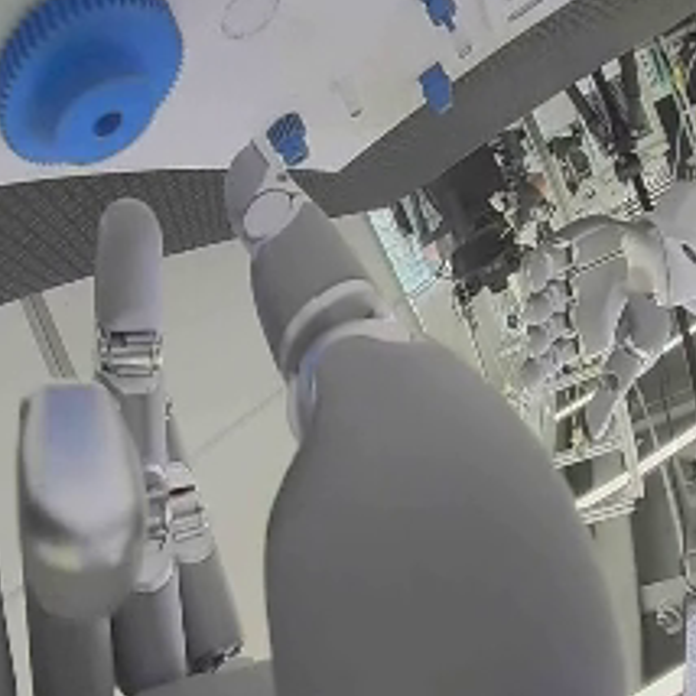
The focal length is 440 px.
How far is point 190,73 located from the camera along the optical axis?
6.31 inches

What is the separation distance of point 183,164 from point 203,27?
98 mm

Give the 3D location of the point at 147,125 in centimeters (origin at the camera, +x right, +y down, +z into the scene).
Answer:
(-6.6, -6.3, 13.4)

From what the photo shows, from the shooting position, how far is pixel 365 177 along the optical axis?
1.683 feet

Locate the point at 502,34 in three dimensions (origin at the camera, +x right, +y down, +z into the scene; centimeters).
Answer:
(12.5, -19.3, 30.7)

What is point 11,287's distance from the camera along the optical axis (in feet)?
0.698

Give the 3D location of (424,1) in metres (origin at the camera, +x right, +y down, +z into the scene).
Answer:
(0.044, -0.141, 0.203)

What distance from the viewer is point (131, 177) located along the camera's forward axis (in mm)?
209

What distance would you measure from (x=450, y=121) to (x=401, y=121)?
0.115 metres

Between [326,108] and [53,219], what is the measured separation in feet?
0.573

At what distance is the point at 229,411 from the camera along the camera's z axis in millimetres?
1234

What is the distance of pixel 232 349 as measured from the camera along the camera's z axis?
1.240 meters

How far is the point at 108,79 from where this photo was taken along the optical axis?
0.105m

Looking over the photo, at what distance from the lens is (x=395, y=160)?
20.68 inches

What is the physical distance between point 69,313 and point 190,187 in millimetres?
834

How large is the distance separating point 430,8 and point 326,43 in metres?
0.054

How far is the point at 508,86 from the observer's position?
468mm
